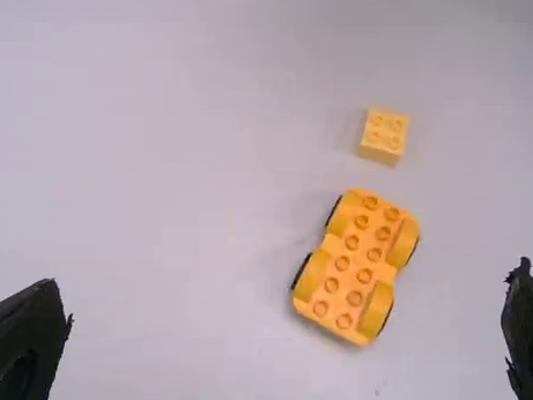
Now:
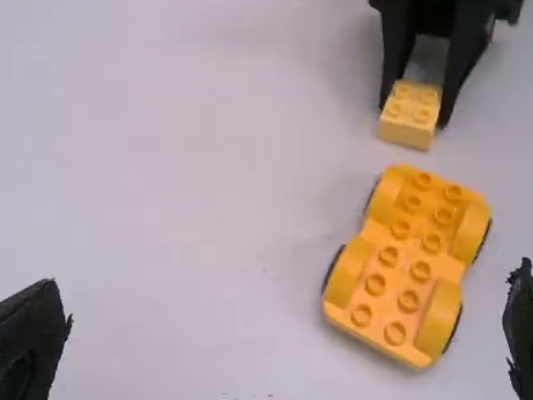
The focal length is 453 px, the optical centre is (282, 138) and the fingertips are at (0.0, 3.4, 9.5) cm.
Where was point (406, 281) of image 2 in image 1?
[353, 282]
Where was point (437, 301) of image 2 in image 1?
[376, 297]
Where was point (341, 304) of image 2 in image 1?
[306, 299]
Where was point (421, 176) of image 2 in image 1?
[369, 199]
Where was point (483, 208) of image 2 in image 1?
[414, 226]
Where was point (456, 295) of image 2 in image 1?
[389, 293]
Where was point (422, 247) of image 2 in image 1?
[367, 257]
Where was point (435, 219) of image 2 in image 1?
[377, 234]
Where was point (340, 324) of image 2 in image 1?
[304, 314]
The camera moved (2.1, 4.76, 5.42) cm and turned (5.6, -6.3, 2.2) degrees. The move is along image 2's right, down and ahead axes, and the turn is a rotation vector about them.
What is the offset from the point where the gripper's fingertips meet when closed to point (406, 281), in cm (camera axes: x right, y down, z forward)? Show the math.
Match in image 1: (353, 282)
Lens distortion: small
Without the rotation = (353, 282) rotated by (-5.6, 6.3, -2.2) degrees = (416, 333)
Shift in y = 333 − 281 = 52 px
Pixels from centre = 333 − 138 = 195 px
Depth = (focal length × move down − pixels from centre × move ahead) ÷ shift = (453 × 4.76 − 195 × 5.42) ÷ 52 = (2156.28 − 1056.9) ÷ 52 = 1099.38 ÷ 52 = 21.1 cm
Right of the camera = (x − centre x) × depth ÷ focal length = (406 − 282) × 21.1 ÷ 453 = 5.8 cm
Down from the camera = (y − centre y) × depth ÷ focal length = (281 − 138) × 21.1 ÷ 453 = 6.7 cm
From the fingertips = (right, down, depth) − fingertips = (5.8, 6.7, 21.1) − (0.0, 3.4, 9.5) = (5.8, 3.3, 11.6) cm
If I closed now, would that point be between the fingertips? no
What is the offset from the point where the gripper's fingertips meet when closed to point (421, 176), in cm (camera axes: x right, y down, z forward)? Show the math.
Match in image 1: (369, 199)
Lens distortion: small
Without the rotation = (369, 199) rotated by (-5.6, 6.3, -2.2) degrees = (427, 243)
Shift in y = 243 − 176 = 67 px
Pixels from centre = 243 − 138 = 105 px
Depth = (focal length × move down − pixels from centre × move ahead) ÷ shift = (453 × 4.76 − 105 × 5.42) ÷ 67 = (2156.28 − 569.1) ÷ 67 = 1587.18 ÷ 67 = 23.7 cm
Right of the camera = (x − centre x) × depth ÷ focal length = (421 − 282) × 23.7 ÷ 453 = 7.3 cm
Down from the camera = (y − centre y) × depth ÷ focal length = (176 − 138) × 23.7 ÷ 453 = 2.0 cm
From the fingertips = (right, down, depth) − fingertips = (7.3, 2.0, 23.7) − (0.0, 3.4, 9.5) = (7.3, -1.4, 14.2) cm
If I closed now, would that point be between the fingertips? no
